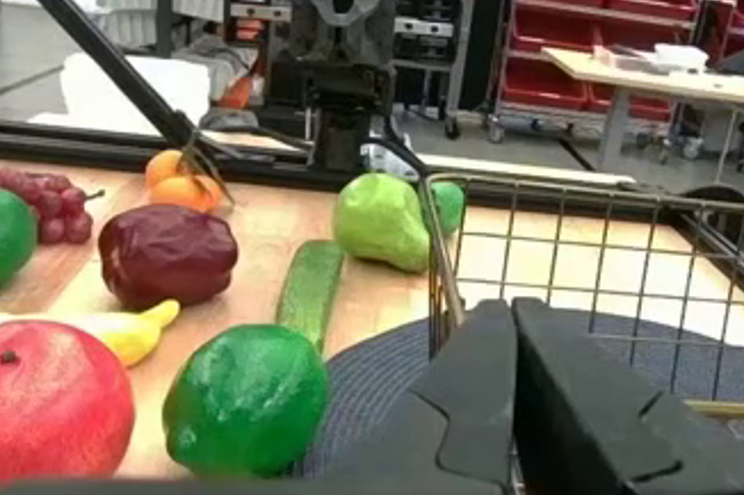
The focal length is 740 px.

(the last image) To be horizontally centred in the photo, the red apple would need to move right.
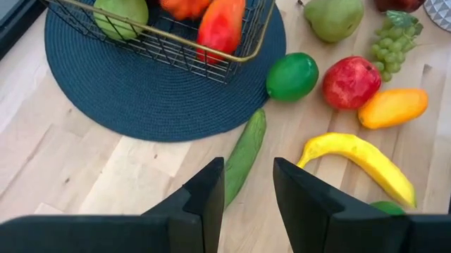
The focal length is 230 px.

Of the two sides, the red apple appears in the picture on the right.
